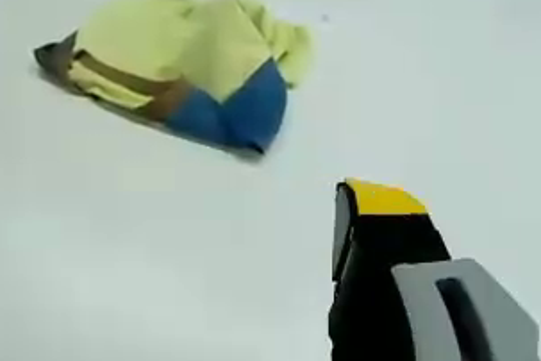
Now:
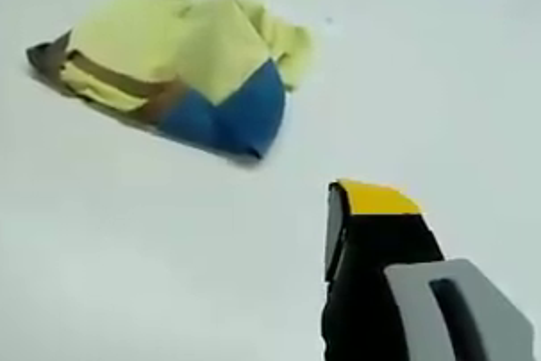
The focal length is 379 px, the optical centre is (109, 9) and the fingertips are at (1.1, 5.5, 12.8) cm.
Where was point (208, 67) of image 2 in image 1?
[211, 66]
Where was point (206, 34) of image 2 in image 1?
[209, 34]
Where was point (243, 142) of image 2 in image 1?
[247, 138]
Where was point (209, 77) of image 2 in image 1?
[213, 76]
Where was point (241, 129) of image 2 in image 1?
[245, 126]
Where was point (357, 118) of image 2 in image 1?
[357, 115]
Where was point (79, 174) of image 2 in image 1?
[88, 170]
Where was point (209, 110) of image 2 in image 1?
[214, 108]
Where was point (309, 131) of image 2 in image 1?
[311, 128]
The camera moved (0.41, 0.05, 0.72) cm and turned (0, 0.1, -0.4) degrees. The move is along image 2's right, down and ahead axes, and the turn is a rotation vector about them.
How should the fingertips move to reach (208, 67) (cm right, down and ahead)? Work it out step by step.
In image 1: (211, 66)
Lens distortion: small
Corrected for the turn = (211, 66) rotated by (0, -0.1, 0.4) degrees = (210, 67)
Shift in x = 210 - 208 = 2 px, too small to triangulate
Depth by eye ≈ 31.8 cm
Right of the camera ≈ 8.5 cm
Down from the camera ≈ 5.0 cm
Offset = (right, down, depth) - fingertips = (8.5, 5.0, 31.8) - (1.1, 5.5, 12.8) = (7.4, -0.5, 19.0) cm
Would the fingertips close on that exact spot? no
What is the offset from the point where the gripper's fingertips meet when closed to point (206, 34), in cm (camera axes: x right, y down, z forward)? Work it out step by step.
In image 1: (209, 34)
Lens distortion: small
Corrected for the turn = (209, 34) rotated by (0, -0.1, 0.4) degrees = (208, 35)
Shift in x = 208 - 206 = 2 px, too small to triangulate
Depth by eye ≈ 33.5 cm
Right of the camera ≈ 8.7 cm
Down from the camera ≈ 2.3 cm
Offset = (right, down, depth) - fingertips = (8.7, 2.3, 33.5) - (1.1, 5.5, 12.8) = (7.6, -3.2, 20.7) cm
Would the fingertips close on that exact spot? no
